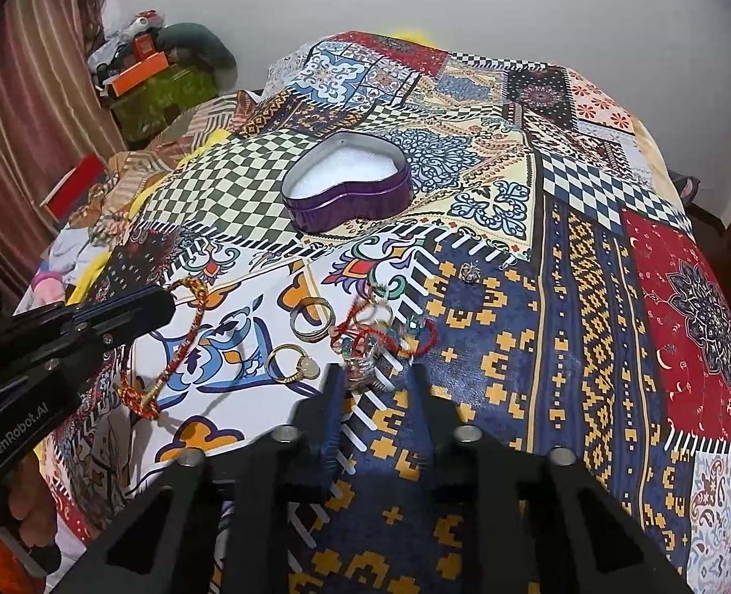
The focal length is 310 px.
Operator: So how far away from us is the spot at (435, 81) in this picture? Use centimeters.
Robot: Depth: 49.5 cm.
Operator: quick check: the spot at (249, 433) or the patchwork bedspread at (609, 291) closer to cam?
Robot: The spot at (249, 433) is closer to the camera.
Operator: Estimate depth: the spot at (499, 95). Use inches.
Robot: Its depth is about 19.5 in.
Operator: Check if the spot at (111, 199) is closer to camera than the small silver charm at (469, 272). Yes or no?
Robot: No
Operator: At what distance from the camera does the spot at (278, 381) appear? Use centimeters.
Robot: Around 12.9 cm.
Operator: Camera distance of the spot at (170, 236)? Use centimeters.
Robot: 26.8 cm, roughly.
